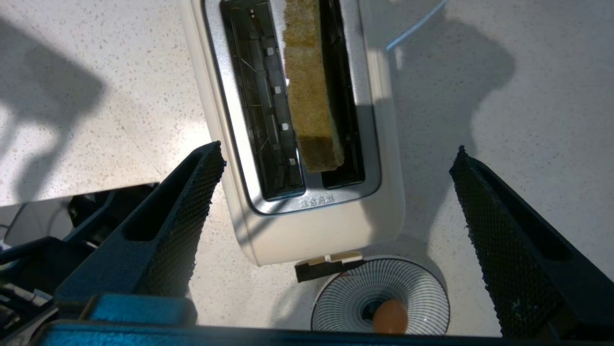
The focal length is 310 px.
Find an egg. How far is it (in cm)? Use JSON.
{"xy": [391, 313], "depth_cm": 37.7}
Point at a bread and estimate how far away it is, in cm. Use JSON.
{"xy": [318, 142], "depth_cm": 13.0}
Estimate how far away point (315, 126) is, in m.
0.125
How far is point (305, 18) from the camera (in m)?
0.118
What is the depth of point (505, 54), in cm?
33.8
